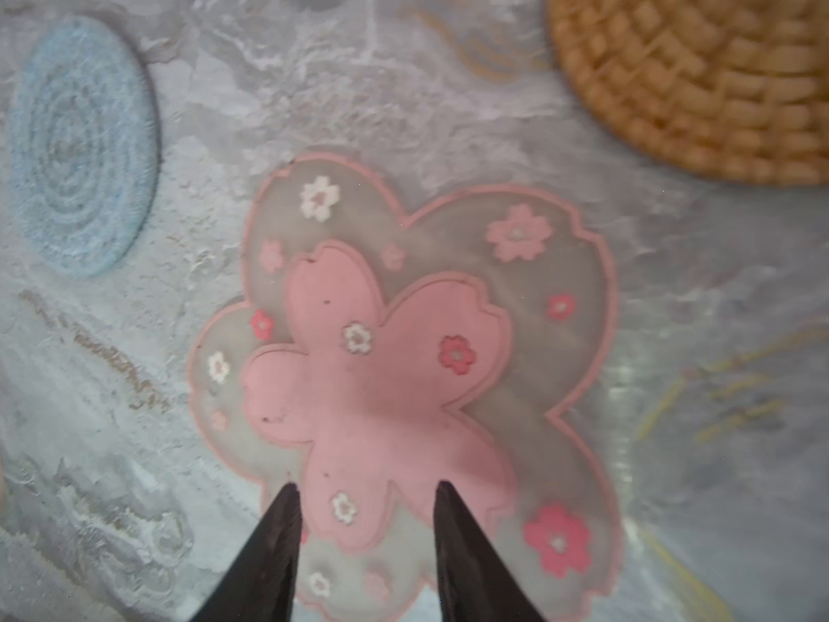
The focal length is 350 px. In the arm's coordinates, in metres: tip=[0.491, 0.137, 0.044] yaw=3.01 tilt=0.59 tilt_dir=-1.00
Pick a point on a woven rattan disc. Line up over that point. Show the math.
Woven rattan disc: at (726, 81)
Going straight down, the gripper lands at: (389, 462)
Gap right in the image ~ 0.080 m
Gap up in the image ~ 0.095 m
Image right, in the arm's axes = (cos(yaw), sin(yaw)) = (cos(3.01), sin(3.01)) = (-0.991, 0.131)
Image up, in the arm's axes = (-sin(yaw), cos(yaw)) = (-0.131, -0.991)
Move = gap right * image right + gap up * image up = 0.080 * (-0.991, 0.131) + 0.095 * (-0.131, -0.991) = (-0.092, -0.084) m
Goal = tip + move = (0.491, 0.137) + (-0.092, -0.084) = (0.399, 0.053) m
Length of the move = sqrt((-0.092)**2 + (-0.084)**2) = 0.125 m
Already lined up (within 0.02 m)? 0.125 >= 0.02, so no
